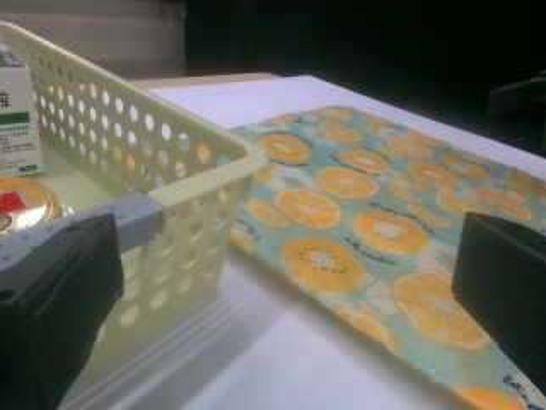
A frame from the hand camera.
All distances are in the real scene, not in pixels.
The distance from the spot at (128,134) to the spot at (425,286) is 19.7 cm.
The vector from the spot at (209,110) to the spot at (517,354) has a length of 41.6 cm.
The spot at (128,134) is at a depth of 22.0 cm.
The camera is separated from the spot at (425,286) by 21.9 cm.
